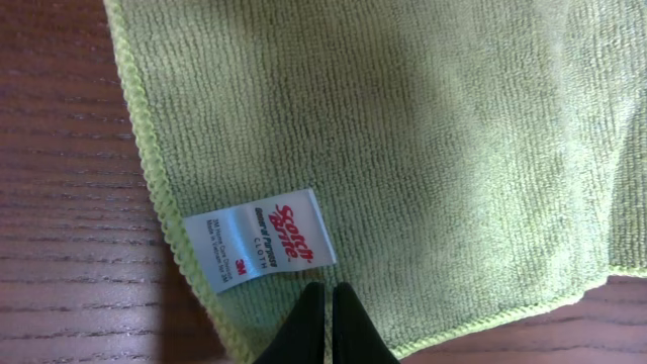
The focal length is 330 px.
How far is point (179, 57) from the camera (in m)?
0.087
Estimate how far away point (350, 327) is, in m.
0.067
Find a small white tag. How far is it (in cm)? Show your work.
Position in the image: (259, 238)
Edge pixels: (196, 256), (324, 225)
Apparent span = sqrt((324 - 196)^2 + (256 - 225)^2) = 132 px
True span ≈ 3.6 cm
Distance from the camera = focal length * true span / apparent span = 330 * 3.6 / 132 = 9.0 cm
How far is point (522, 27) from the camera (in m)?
0.111
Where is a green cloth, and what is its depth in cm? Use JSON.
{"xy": [448, 110], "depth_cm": 10.6}
